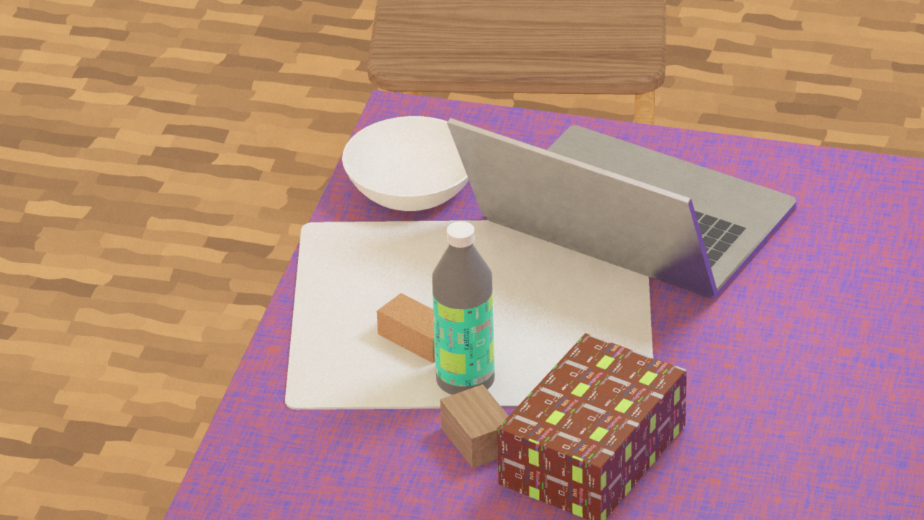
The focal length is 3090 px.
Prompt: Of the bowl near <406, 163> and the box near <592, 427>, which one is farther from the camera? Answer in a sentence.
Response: That would be the bowl.

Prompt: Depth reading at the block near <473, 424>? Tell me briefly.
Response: 3.37 m.

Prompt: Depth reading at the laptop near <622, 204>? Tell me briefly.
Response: Somewhere near 3.51 m.

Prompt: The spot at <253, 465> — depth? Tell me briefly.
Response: Estimated at 3.39 m.

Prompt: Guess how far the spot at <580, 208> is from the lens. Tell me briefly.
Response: About 3.58 m.

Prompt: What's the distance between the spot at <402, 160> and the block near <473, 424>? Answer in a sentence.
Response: The distance is about 0.55 m.

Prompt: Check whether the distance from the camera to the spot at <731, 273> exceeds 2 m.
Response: yes

